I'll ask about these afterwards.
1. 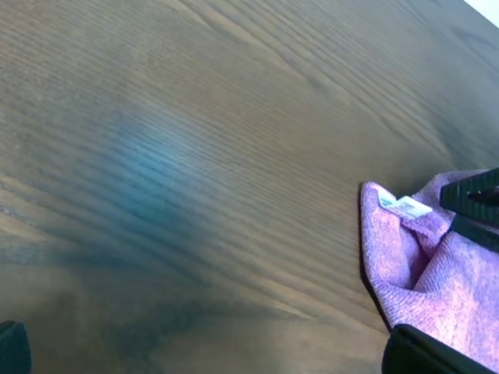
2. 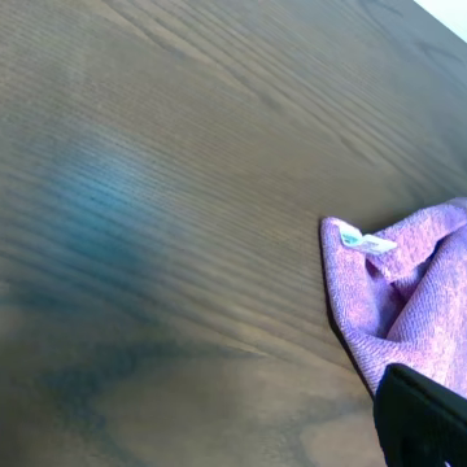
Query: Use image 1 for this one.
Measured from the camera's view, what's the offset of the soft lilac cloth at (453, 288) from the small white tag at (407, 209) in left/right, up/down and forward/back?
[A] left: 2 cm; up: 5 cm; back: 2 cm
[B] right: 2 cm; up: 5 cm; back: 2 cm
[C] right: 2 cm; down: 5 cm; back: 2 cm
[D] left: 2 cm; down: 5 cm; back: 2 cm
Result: C
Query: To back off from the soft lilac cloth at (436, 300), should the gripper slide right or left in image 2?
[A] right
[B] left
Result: B
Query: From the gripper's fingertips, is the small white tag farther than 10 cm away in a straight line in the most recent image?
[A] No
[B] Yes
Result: B
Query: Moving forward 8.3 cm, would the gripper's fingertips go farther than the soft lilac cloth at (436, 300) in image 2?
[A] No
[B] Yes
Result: A
